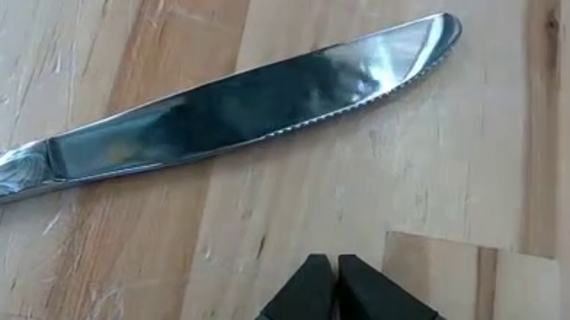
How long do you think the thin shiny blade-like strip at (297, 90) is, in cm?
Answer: 9.9
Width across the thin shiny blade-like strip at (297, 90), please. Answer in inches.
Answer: 0.7
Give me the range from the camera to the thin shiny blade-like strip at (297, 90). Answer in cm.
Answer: 11.1
